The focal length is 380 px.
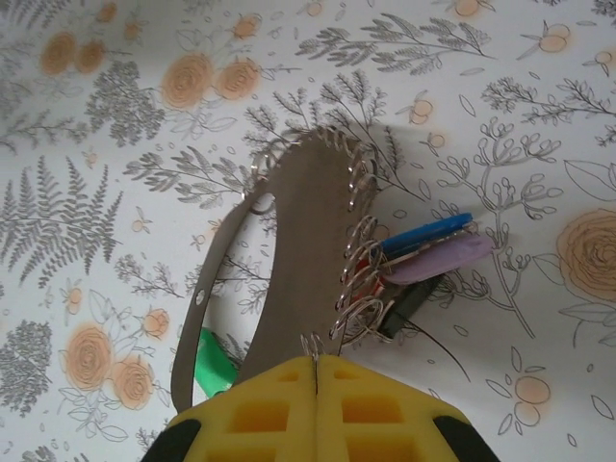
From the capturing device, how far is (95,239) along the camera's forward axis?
259 mm

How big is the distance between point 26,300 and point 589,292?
1.135 ft

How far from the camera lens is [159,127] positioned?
0.258 meters

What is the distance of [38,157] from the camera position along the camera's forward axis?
0.977ft

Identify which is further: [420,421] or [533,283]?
[533,283]

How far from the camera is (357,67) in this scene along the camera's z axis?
0.703 feet

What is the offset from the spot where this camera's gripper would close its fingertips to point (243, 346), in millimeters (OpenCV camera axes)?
(-38, 28, 113)

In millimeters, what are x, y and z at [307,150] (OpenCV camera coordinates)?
(-2, -41, 194)

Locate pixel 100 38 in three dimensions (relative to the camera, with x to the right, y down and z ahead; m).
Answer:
(-0.169, -0.154, 0.299)

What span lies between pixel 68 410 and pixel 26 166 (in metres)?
0.194

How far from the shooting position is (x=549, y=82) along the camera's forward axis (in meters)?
0.177

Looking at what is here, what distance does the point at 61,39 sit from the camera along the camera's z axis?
0.317 m

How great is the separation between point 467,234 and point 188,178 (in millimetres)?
170

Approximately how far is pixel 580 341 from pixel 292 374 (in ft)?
0.454

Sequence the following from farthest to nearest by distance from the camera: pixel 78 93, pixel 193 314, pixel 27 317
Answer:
pixel 78 93
pixel 27 317
pixel 193 314

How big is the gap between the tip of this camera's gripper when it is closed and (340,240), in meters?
0.064

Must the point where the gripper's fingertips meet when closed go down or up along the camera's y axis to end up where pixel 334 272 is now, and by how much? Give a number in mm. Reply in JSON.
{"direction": "up", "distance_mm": 20}

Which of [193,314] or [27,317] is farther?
[27,317]

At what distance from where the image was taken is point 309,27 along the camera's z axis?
0.758 feet

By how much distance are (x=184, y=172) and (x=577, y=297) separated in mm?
223

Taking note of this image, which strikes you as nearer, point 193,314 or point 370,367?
point 370,367

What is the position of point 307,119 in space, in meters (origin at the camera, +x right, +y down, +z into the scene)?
(-0.002, -0.065, 0.219)

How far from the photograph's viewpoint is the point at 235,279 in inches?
8.49

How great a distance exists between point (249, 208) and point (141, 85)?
138mm

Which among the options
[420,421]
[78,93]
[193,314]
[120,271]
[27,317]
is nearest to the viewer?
[420,421]

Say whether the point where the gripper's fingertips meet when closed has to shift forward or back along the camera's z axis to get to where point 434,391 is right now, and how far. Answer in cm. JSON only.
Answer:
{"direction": "forward", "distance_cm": 7.6}

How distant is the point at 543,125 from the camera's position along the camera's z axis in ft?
0.573
